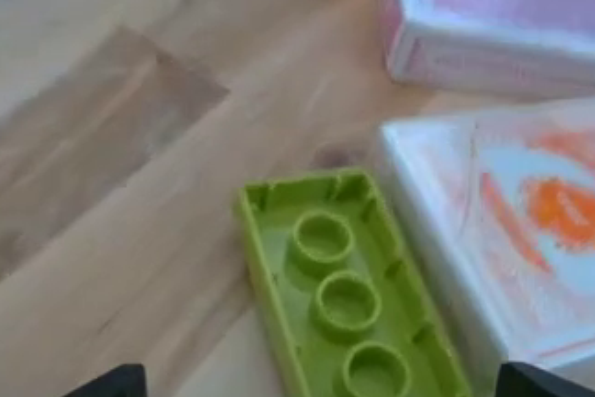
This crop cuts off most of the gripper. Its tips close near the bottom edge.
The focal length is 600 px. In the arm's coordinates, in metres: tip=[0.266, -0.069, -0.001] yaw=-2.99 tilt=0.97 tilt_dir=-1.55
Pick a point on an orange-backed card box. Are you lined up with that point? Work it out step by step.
Orange-backed card box: pixel (584, 228)
Where the gripper would land, going straight down: (332, 392)
Gap right in the picture ≈ 0.056 m
Gap up in the picture ≈ 0.038 m
Picture right, in the arm's axes = (cos(yaw), sin(yaw)) = (cos(-2.99), sin(-2.99)) = (-0.989, -0.151)
Picture up, in the arm's axes = (-sin(yaw), cos(yaw)) = (0.151, -0.989)
Move = gap right × picture right + gap up × picture up = 0.056 × (-0.989, -0.151) + 0.038 × (0.151, -0.989) = (-0.050, -0.046) m
Target = tip + move = (0.266, -0.069) + (-0.050, -0.046) = (0.216, -0.115) m
Length of the move = √((-0.050)² + (-0.046)²) = 0.068 m
Lined up (within 0.02 m)? 0.068 ≥ 0.02, so no
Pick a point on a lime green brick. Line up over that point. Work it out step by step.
Lime green brick: pixel (360, 320)
Where the gripper would land, going straight down: (332, 392)
Gap right in the picture ≈ 0.007 m
Gap up in the picture ≈ 0.016 m
Picture right, in the arm's axes = (cos(yaw), sin(yaw)) = (cos(-2.99), sin(-2.99)) = (-0.989, -0.151)
Picture up, in the arm's axes = (-sin(yaw), cos(yaw)) = (0.151, -0.989)
Move = gap right × picture right + gap up × picture up = 0.007 × (-0.989, -0.151) + 0.016 × (0.151, -0.989) = (-0.005, -0.017) m
Target = tip + move = (0.266, -0.069) + (-0.005, -0.017) = (0.261, -0.086) m
Length of the move = √((-0.005)² + (-0.017)²) = 0.018 m
Lined up before the move (within 0.02 m)? 0.018 < 0.02, so yes
